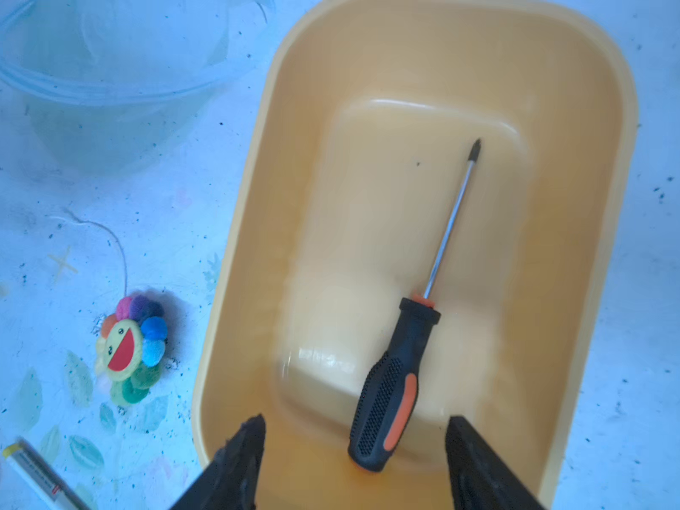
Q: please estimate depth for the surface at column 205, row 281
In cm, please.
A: 22.0 cm
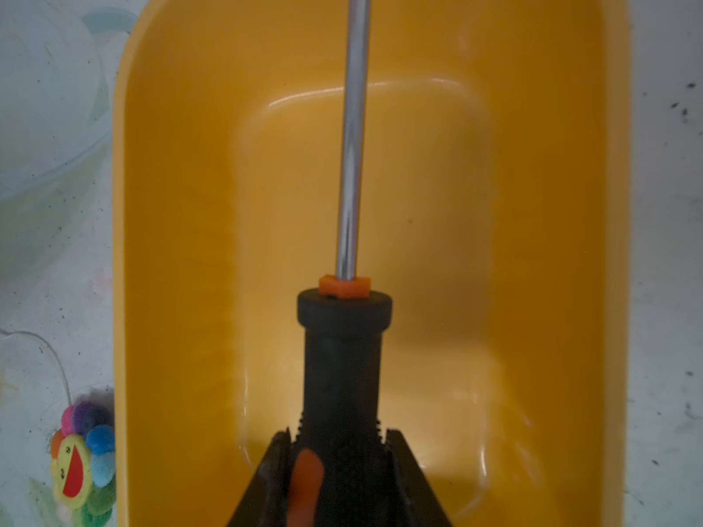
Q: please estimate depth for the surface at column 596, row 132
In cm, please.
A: 8.6 cm
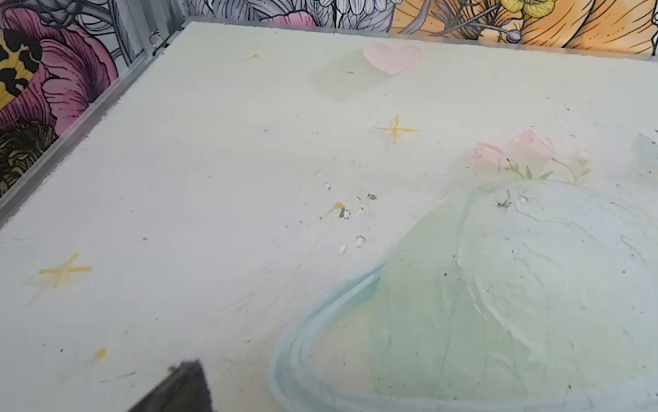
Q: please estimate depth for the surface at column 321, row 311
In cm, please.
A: 24.9 cm
